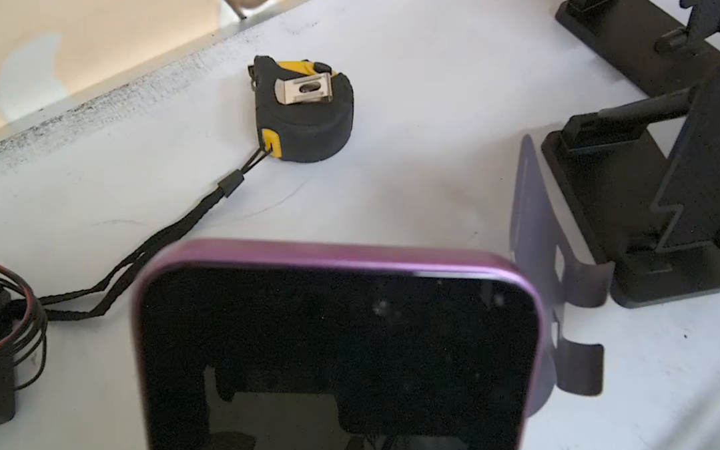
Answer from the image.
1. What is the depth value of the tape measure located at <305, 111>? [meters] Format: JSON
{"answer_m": 0.270}
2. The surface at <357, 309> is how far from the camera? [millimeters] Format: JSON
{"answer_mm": 74}
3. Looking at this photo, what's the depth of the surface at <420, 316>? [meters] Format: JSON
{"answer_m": 0.074}
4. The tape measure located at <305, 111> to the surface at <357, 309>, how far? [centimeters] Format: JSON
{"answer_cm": 21.3}
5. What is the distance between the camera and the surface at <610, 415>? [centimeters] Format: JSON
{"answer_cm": 22.2}
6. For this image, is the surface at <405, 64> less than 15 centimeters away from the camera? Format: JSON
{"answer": false}
